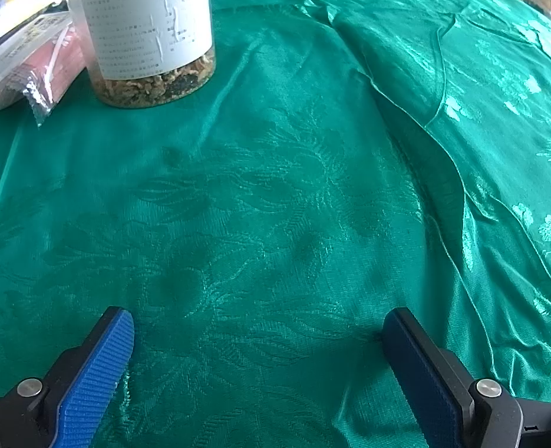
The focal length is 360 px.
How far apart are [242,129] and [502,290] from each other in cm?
14.3

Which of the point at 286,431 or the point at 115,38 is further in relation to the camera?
the point at 115,38

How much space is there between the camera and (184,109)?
189mm

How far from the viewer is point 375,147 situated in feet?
0.570

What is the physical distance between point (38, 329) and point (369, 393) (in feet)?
0.395

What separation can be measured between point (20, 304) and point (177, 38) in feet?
0.487

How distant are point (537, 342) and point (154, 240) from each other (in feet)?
0.525

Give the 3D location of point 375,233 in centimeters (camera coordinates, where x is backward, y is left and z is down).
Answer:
(-14.3, -4.0, 0.4)

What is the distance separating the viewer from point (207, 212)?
0.148 m

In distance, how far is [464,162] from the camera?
0.554 ft

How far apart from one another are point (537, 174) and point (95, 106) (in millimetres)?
266

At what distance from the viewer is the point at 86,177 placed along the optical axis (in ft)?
0.520

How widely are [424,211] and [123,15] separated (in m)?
0.167

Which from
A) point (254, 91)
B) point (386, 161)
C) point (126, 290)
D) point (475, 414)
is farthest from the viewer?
point (254, 91)

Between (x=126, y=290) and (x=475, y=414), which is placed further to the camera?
(x=126, y=290)

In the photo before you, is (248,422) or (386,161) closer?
(248,422)

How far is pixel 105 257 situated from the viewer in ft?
0.436

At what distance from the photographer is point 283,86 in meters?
0.203

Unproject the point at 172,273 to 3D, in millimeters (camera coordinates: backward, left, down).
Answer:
(-131, 38, 18)

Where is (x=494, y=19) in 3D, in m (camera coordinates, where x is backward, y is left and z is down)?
(-0.326, -0.266, -0.240)

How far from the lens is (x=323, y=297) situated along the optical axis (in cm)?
12.7

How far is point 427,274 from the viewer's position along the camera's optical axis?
132mm

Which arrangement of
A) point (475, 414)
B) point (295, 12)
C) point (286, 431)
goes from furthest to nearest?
1. point (295, 12)
2. point (286, 431)
3. point (475, 414)
